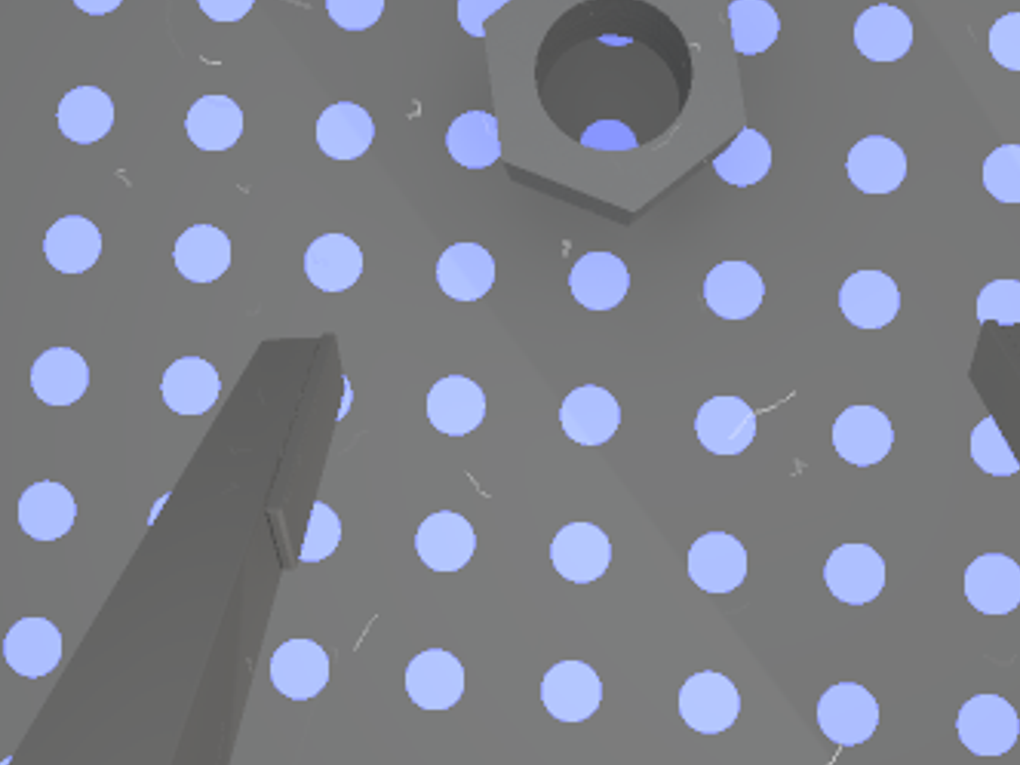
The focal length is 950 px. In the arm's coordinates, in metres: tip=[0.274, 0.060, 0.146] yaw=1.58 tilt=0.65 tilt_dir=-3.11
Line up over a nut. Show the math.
Nut: pixel (646, 16)
Spot straight below the gripper: (629, 344)
Error right in the picture ~ 0.003 m
Error up in the picture ~ 0.054 m
Picture right, in the arm's axes = (cos(yaw), sin(yaw)) = (cos(1.58), sin(1.58)) = (-0.009, 1.000)
Picture up, in the arm's axes = (-sin(yaw), cos(yaw)) = (-1.000, -0.009)
Move = error right * picture right + error up * picture up = 0.003 * (-0.009, 1.000) + 0.054 * (-1.000, -0.009) = (-0.054, 0.003) m
Target = tip + move = (0.274, 0.060) + (-0.054, 0.003) = (0.220, 0.063) m
Distance to move = sqrt((-0.054)**2 + 0.003**2) = 0.054 m
Already lined up (within 0.02 m)? 0.054 >= 0.02, so no
